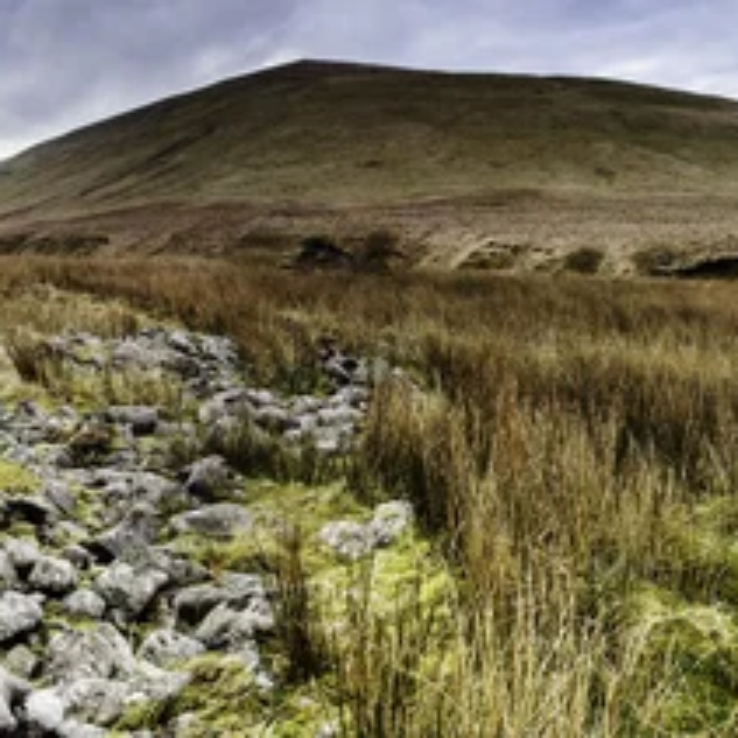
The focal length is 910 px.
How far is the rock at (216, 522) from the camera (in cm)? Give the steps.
Edges: (171, 520), (251, 520)
True span ≈ 34.7 cm
Span in pixels = 251 − 171 = 80 px
Depth = focal length × true span ÷ span in pixels = 910 × 34.7 ÷ 80 = 394.7 cm
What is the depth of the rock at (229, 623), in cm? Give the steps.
Edges: (193, 634), (275, 624)
True span ≈ 25.7 cm
Span in pixels = √((275 − 193)² + (634 − 624)²) = 83 px
Depth = focal length × true span ÷ span in pixels = 910 × 25.7 ÷ 83 = 281.8 cm
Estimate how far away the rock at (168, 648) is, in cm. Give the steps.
Edges: (144, 637), (201, 655)
True span ≈ 17.9 cm
Span in pixels = √((201 − 144)² + (655 − 637)²) = 60 px
Depth = focal length × true span ÷ span in pixels = 910 × 17.9 ÷ 60 = 271.5 cm
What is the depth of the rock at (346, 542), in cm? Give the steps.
Edges: (316, 535), (377, 542)
True span ≈ 25.3 cm
Span in pixels = √((377 − 316)² + (542 − 535)²) = 61 px
Depth = focal length × true span ÷ span in pixels = 910 × 25.3 ÷ 61 = 377.4 cm
